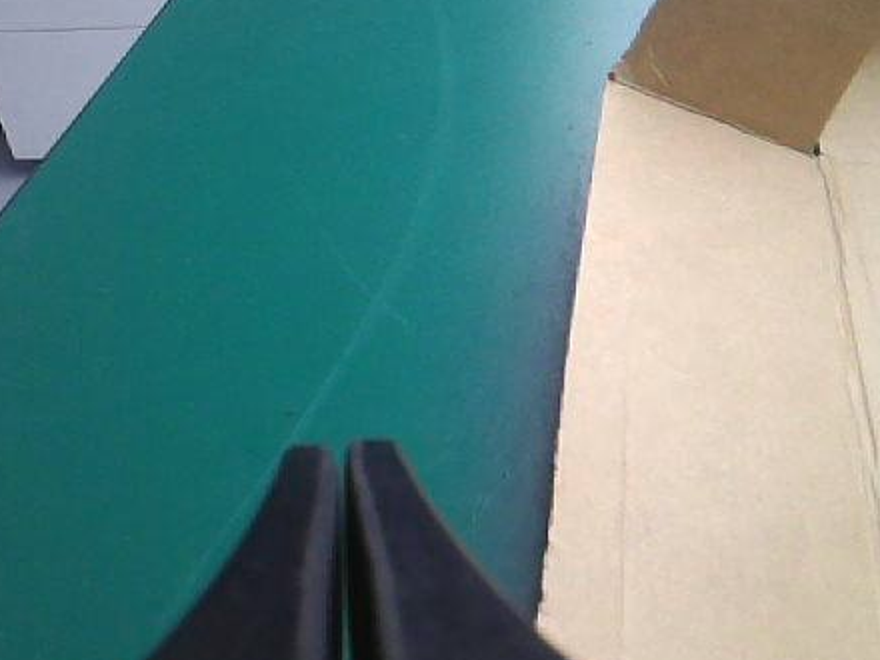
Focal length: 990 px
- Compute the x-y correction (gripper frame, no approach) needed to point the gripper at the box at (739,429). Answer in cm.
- Right by 13.6 cm, down by 9.9 cm
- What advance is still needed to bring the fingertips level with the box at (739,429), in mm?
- 187 mm
